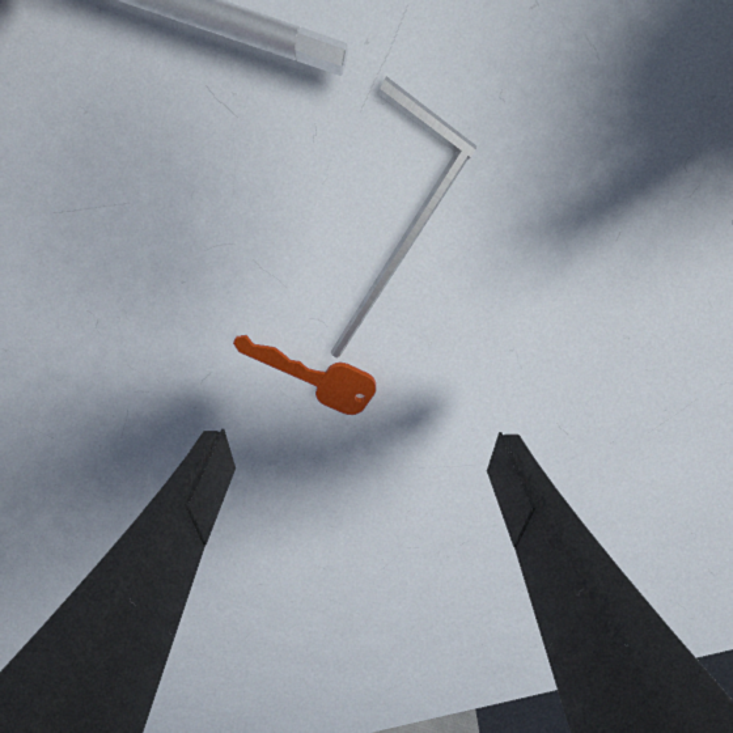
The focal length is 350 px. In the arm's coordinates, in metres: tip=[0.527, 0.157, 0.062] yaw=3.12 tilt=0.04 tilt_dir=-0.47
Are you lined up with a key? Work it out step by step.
Key: at (329, 382)
Going straight down, the gripper lands at: (365, 393)
Gap right in the picture ≈ -0.014 m
Gap up in the picture ≈ 0.005 m
Picture right, in the arm's axes = (cos(yaw), sin(yaw)) = (cos(3.12), sin(3.12)) = (-1.000, 0.022)
Picture up, in the arm's axes = (-sin(yaw), cos(yaw)) = (-0.022, -1.000)
Move = gap right * picture right + gap up * picture up = -0.014 * (-1.000, 0.022) + 0.005 * (-0.022, -1.000) = (0.014, -0.005) m
New position = tip + move = (0.527, 0.157) + (0.014, -0.005) = (0.541, 0.152) m
Distance to move = sqrt(0.014^2 + (-0.005)^2) = 0.015 m
Lined up (within 0.02 m)? 0.015 < 0.02, so yes
